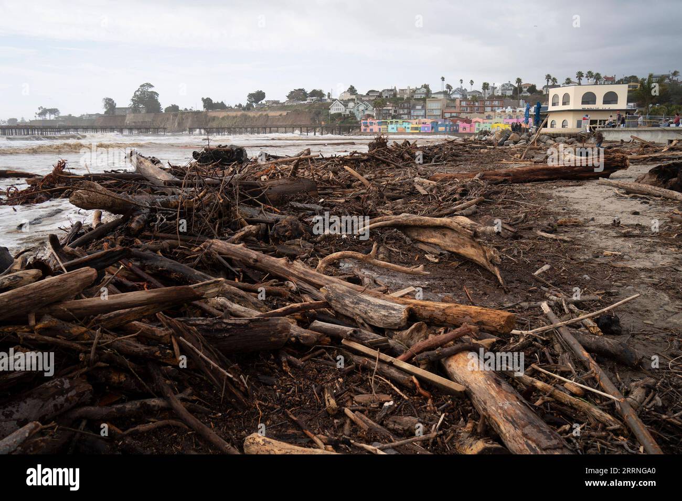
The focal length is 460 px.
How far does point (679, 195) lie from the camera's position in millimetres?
10078

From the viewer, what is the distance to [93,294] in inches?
164

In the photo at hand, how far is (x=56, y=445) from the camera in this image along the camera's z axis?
2953 millimetres

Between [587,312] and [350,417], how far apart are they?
3.52 m

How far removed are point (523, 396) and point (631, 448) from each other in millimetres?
824

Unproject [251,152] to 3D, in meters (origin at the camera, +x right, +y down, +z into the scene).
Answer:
(-7.69, -8.36, 39.38)

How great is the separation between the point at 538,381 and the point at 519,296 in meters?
2.26

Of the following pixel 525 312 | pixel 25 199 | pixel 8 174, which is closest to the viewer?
pixel 525 312

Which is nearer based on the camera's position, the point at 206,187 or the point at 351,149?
the point at 206,187

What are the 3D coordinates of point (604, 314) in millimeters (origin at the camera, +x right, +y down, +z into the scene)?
(3016, 729, 5270)

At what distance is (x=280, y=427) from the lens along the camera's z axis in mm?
3619

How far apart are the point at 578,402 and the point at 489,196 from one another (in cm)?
814

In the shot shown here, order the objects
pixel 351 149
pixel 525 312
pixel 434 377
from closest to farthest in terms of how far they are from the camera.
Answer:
1. pixel 434 377
2. pixel 525 312
3. pixel 351 149

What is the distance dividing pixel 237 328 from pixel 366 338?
1.26 meters

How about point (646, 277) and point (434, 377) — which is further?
point (646, 277)

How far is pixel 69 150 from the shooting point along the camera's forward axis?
44.7 metres

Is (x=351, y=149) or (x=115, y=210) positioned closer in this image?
(x=115, y=210)

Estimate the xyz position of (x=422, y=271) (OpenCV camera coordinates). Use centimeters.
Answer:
(121, 32, 684)

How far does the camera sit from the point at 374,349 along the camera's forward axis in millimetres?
4457

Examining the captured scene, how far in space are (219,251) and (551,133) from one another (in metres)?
34.1

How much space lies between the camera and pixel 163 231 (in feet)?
23.6

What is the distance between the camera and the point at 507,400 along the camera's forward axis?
353 cm

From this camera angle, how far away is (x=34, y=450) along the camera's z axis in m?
2.80
